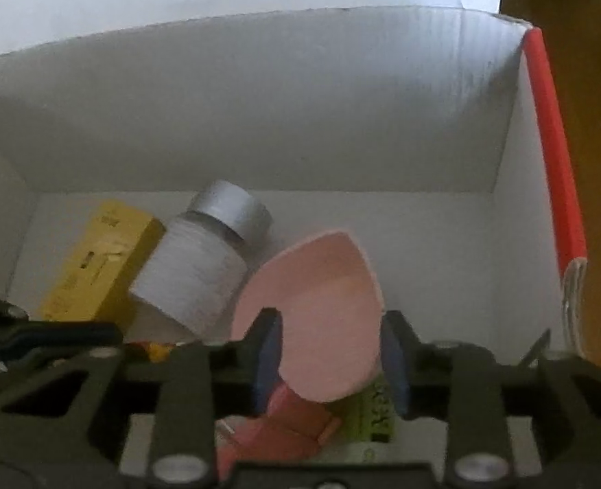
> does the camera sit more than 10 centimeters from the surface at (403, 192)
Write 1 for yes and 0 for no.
1
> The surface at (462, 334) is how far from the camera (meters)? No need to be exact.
Estimated at 0.22 meters.
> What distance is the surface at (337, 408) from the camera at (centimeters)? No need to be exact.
Roughly 20 centimeters.
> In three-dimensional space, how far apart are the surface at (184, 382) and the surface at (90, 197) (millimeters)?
~233 millimeters
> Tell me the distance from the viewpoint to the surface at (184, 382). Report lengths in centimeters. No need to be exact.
8 centimeters, roughly.
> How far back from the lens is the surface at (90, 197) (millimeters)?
It's roughly 286 millimeters from the lens.
